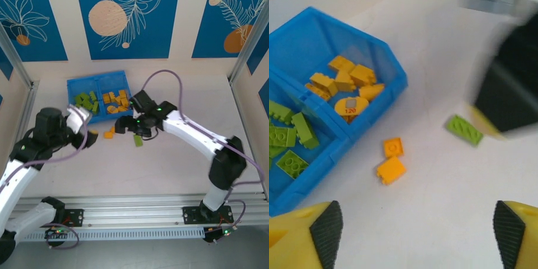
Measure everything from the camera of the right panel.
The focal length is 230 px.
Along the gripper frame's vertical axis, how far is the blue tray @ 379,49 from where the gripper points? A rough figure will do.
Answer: 2cm up
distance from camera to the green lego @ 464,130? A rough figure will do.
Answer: about 41cm
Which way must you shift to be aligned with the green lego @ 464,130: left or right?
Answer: right
